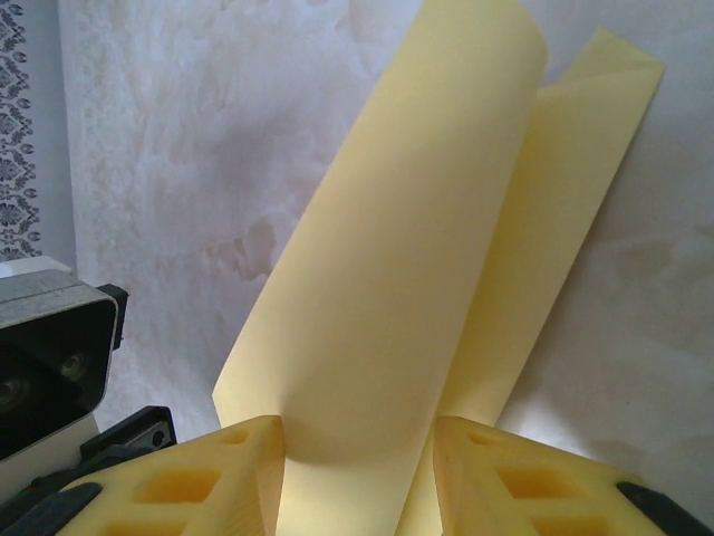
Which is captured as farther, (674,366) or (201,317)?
(201,317)

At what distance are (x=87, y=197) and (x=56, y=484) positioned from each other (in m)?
0.448

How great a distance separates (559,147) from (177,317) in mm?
259

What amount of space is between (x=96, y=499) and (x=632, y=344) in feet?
0.309

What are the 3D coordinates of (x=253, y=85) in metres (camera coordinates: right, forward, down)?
(-0.045, 0.188, -0.081)

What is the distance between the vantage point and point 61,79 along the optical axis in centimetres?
60.1

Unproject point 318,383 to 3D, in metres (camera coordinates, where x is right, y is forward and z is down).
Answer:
(-0.008, 0.094, 0.024)

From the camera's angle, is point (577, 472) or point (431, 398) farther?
point (431, 398)

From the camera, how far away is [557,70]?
0.299 feet

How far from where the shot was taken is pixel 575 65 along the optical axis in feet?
0.290

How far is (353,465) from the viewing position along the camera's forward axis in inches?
3.71

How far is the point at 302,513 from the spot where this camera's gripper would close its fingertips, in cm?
2.5

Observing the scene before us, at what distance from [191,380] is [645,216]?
0.264 meters

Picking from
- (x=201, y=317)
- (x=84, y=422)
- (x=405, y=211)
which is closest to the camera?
(x=405, y=211)

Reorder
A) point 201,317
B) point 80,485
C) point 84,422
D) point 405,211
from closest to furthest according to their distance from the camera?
point 80,485, point 405,211, point 84,422, point 201,317

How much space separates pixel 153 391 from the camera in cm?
34.6

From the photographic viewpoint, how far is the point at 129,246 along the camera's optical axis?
368 mm

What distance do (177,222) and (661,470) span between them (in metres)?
0.265

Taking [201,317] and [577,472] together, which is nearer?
[577,472]

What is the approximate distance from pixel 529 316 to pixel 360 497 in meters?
0.055

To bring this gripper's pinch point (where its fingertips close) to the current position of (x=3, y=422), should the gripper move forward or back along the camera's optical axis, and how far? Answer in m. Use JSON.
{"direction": "forward", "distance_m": 0.021}

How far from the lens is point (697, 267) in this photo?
7.6 centimetres

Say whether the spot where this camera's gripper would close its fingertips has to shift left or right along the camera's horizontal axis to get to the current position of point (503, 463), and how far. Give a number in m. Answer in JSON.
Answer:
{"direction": "right", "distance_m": 0.023}

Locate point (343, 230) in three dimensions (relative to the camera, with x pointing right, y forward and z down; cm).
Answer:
(-0.3, 9.3, -0.9)

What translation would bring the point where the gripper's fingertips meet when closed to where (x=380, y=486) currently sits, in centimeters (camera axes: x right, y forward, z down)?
(0.5, 0.2, 1.1)

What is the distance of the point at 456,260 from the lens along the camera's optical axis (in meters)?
0.084

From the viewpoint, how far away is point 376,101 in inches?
3.48
